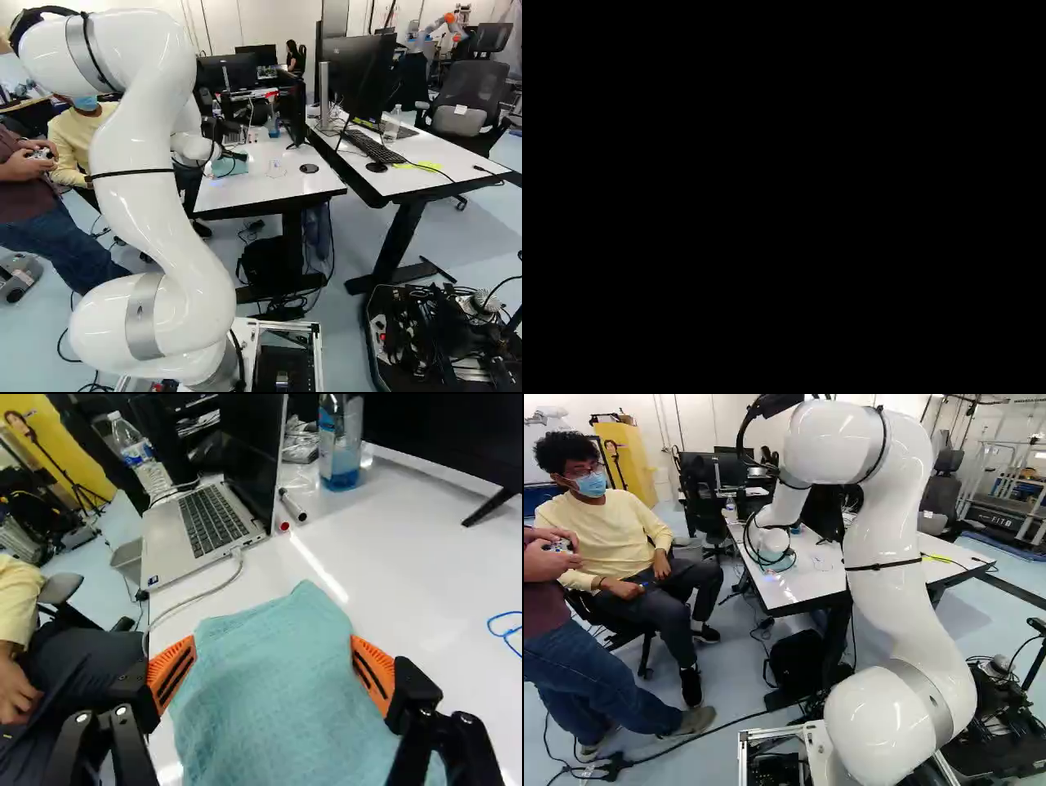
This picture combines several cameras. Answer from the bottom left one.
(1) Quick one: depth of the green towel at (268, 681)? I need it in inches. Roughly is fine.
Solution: approx. 7 inches
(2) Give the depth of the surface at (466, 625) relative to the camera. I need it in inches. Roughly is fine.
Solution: approx. 7 inches
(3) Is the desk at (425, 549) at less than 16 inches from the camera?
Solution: yes
